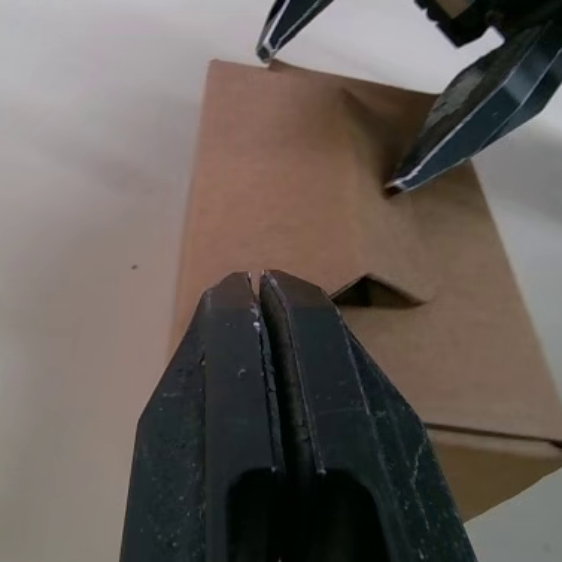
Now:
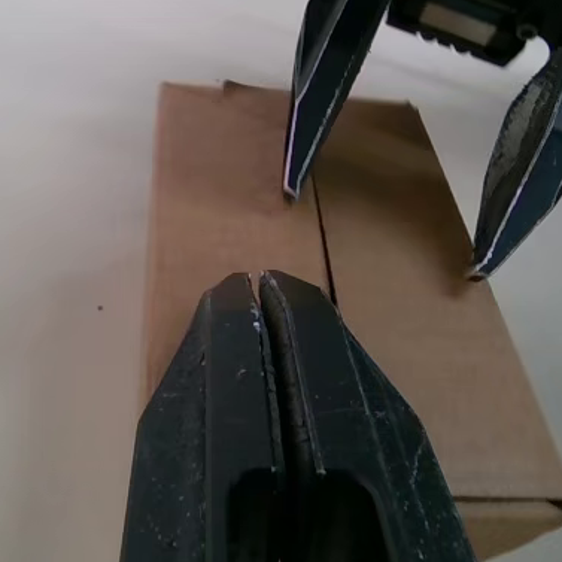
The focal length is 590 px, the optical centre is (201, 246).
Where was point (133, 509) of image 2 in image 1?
on the gripper
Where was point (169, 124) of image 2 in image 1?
[215, 97]
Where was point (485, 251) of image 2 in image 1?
moved
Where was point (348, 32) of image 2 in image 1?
moved
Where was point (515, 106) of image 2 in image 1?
moved
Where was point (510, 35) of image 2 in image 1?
moved
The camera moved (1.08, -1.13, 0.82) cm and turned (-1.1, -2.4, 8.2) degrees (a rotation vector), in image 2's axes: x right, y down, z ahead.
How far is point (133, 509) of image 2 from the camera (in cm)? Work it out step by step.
In image 1: it moves with the camera, so can't triangulate
Estimated depth ≈ 5.8 cm
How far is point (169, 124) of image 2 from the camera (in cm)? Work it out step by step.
In image 1: (215, 97)
Lens distortion: small
Corrected for the turn = (215, 97) rotated by (1.1, 2.4, -8.2) degrees = (217, 83)
Parallax in x = 217 − 169 = 48 px
Pixels from centre = 217 − 201 = 16 px
Depth = (focal length × move right − pixels from centre × move ahead) / parallax = (590 × 1.08 − 16 × 0.82) / 48 = (637.2 − 13.12) / 48 = 624.08 / 48 = 13.0 cm
